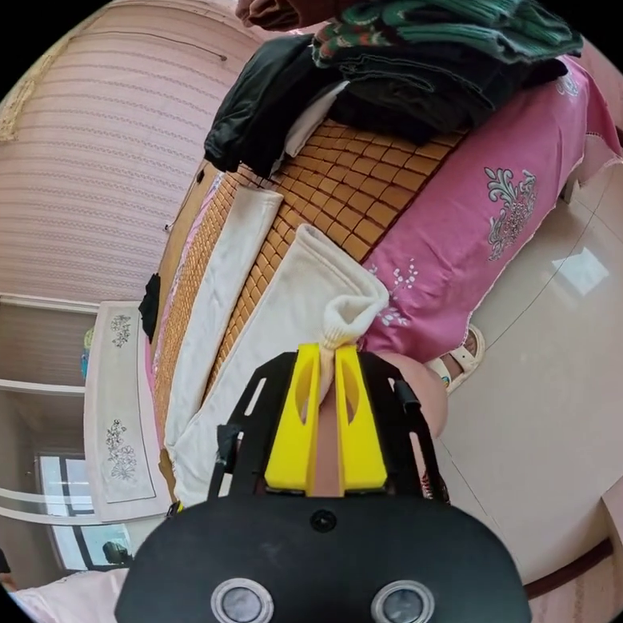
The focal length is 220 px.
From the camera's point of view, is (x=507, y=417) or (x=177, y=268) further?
(x=177, y=268)

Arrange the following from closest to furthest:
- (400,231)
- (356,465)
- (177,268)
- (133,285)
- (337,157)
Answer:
1. (356,465)
2. (400,231)
3. (337,157)
4. (177,268)
5. (133,285)

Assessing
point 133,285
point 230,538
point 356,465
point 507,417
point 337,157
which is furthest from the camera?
point 133,285

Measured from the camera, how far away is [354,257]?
257 millimetres

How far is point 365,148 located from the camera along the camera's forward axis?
27.6 centimetres

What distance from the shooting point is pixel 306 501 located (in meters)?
0.042

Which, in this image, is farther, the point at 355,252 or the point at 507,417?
the point at 507,417

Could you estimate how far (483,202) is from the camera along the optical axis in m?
0.183

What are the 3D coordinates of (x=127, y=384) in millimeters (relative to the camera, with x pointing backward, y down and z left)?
(-1323, 487, 1410)

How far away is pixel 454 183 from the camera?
191 mm

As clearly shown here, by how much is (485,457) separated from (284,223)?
2.624ft

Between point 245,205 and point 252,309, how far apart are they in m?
0.266

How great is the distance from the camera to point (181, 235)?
124.8 centimetres

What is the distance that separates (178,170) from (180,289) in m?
1.269

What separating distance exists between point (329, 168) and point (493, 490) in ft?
2.986

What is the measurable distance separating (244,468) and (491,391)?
27.95 inches

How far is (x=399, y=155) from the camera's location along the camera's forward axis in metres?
0.233

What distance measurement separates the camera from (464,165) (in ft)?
0.596

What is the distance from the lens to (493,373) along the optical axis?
1.626 feet

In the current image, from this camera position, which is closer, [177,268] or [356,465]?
[356,465]

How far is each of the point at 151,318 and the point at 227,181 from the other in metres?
1.332

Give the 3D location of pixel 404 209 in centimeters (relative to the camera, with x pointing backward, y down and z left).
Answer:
(-22.2, -11.3, -9.8)

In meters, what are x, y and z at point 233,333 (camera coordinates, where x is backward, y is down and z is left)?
(-0.448, 0.043, 0.162)
